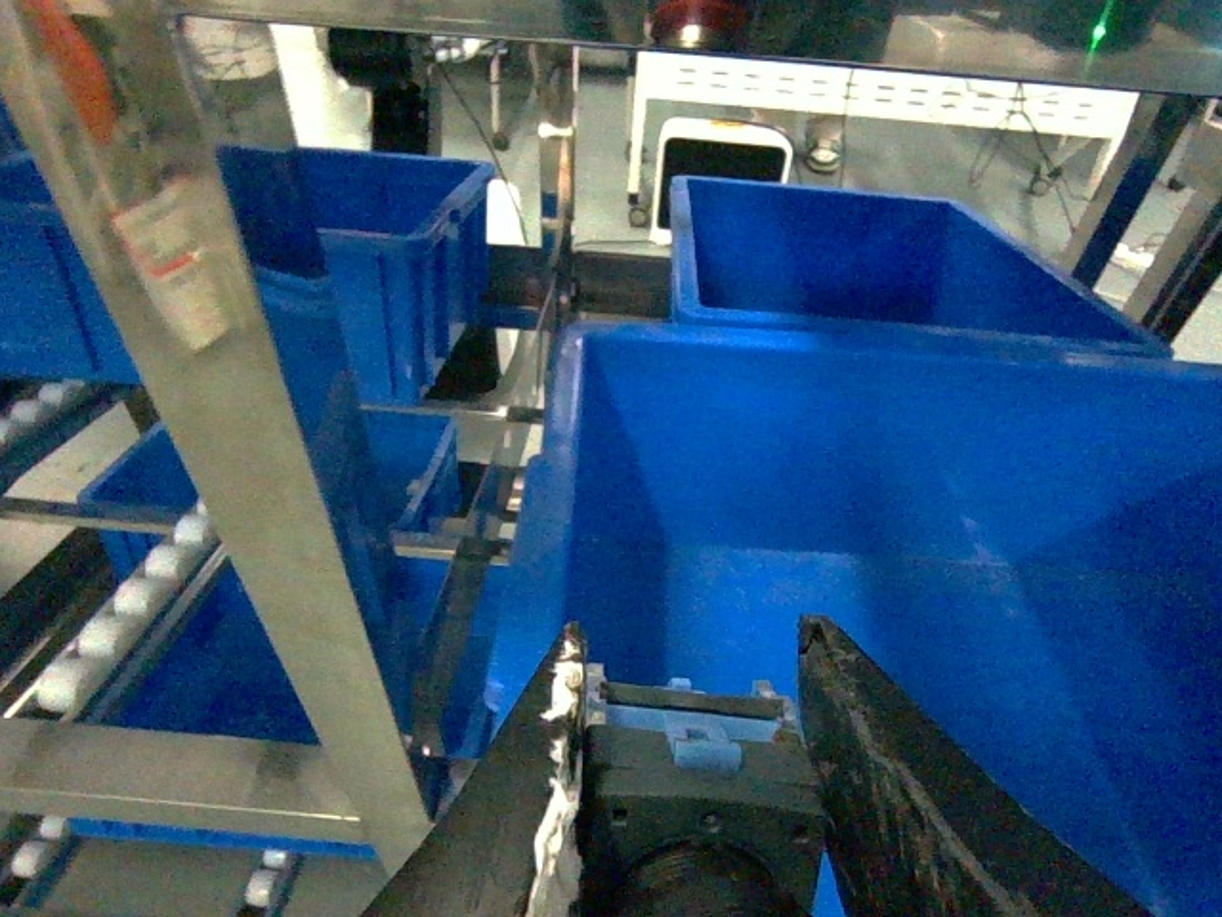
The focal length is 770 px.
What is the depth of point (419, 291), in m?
0.708
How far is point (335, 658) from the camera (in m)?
0.270
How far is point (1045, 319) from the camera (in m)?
0.701
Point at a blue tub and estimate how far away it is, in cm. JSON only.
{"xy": [940, 247], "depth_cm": 96.2}
